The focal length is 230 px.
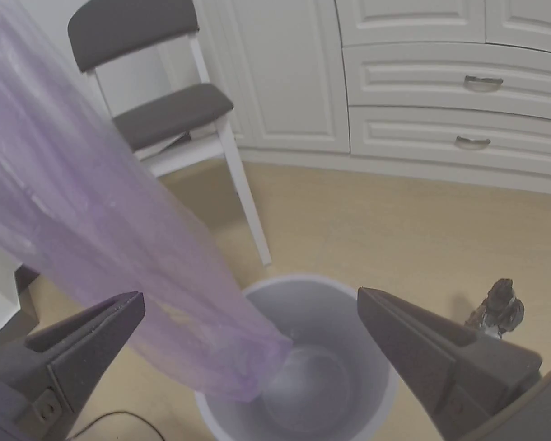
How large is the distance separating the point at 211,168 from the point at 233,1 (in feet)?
2.448

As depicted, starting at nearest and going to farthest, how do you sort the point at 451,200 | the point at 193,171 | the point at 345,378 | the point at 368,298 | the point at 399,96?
the point at 368,298 < the point at 345,378 < the point at 399,96 < the point at 451,200 < the point at 193,171

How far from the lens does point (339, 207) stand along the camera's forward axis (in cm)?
75.3

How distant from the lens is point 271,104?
2.600 feet

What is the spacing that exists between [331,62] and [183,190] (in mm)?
800

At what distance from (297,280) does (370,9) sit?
0.672 meters

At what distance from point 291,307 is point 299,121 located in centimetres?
66.1

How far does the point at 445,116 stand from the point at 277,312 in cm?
68.6

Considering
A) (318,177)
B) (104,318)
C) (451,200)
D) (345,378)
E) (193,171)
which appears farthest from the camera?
(193,171)

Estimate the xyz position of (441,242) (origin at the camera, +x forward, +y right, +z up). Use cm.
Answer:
(57.2, 44.4, -7.4)

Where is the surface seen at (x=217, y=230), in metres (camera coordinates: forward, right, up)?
(0.784, -0.194, -0.036)

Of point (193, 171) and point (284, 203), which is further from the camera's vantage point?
point (193, 171)

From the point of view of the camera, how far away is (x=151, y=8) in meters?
0.417

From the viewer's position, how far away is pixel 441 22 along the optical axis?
393 millimetres

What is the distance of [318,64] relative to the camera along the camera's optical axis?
61.7 cm

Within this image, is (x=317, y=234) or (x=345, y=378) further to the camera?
(x=317, y=234)

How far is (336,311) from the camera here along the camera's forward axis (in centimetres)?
33.3

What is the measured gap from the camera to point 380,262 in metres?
0.581

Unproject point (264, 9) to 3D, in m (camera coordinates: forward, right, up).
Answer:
(0.538, -0.015, 0.638)

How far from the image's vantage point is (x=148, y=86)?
946 mm

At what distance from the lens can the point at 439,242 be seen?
22.65 inches

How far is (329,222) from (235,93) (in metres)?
0.598

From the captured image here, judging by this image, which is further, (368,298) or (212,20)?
(212,20)
